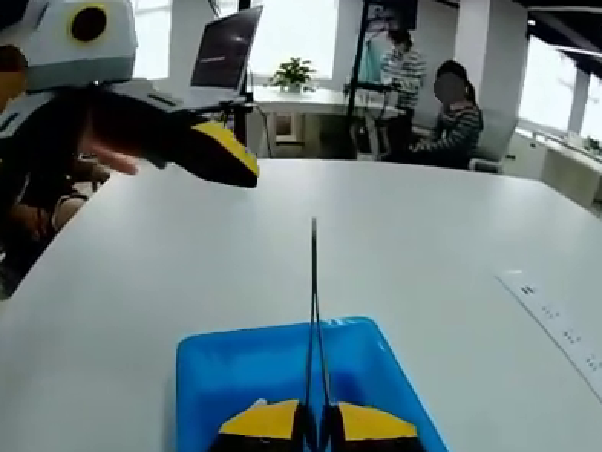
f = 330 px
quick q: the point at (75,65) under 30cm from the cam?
yes

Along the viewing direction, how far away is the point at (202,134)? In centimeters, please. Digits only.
17

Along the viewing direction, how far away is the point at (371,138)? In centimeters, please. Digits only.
223

